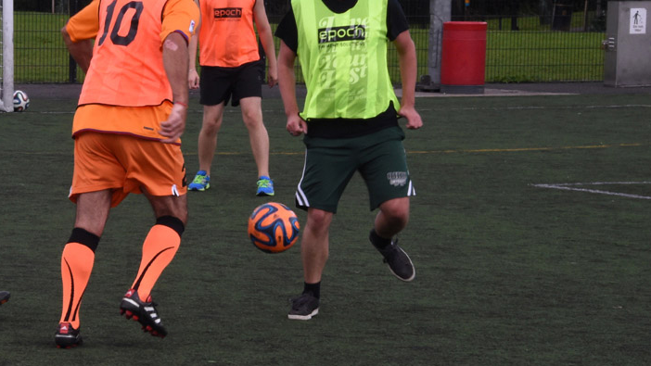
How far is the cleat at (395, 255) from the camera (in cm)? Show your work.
Edges: (373, 229), (411, 280)
Real size ≈ 28.2 cm
Size in pixels = √((411 − 373)² + (280 − 229)²) = 64 px
Focal length ≈ 3730 px
Depth = focal length × real size ÷ size in pixels = 3730 × 28.2 ÷ 64 = 1643.5 cm
